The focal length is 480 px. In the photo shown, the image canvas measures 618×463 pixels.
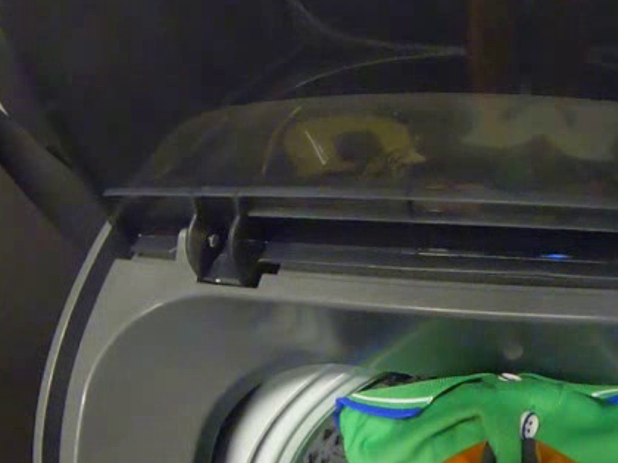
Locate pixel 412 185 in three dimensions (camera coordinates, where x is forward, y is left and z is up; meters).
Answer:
(0.148, -0.032, 0.016)

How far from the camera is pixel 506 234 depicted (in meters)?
0.15

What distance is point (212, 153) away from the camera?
165 mm

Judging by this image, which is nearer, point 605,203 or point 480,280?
point 605,203

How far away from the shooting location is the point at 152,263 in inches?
7.83

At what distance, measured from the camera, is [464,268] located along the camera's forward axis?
0.16 metres

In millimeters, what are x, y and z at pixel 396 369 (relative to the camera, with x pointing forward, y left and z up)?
(194, -34, -66)

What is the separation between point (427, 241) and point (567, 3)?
0.11m

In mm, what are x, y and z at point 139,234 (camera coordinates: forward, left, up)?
(210, 79, 0)

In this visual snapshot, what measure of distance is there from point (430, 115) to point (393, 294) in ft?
0.24

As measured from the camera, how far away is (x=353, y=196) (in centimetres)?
15.9

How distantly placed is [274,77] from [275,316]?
0.330 ft

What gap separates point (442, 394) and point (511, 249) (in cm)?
6.4

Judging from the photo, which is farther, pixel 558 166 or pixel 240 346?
pixel 240 346

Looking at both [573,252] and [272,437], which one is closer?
[573,252]

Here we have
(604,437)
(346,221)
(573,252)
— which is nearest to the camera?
(604,437)

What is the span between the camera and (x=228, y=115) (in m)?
0.15

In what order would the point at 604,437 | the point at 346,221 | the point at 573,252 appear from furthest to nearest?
the point at 346,221 → the point at 573,252 → the point at 604,437

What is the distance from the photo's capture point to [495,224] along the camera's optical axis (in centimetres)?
14.9

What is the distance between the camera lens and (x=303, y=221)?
0.18 meters

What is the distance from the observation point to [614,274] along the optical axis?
139mm

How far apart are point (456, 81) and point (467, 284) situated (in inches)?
3.16

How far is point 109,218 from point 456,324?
0.16 metres
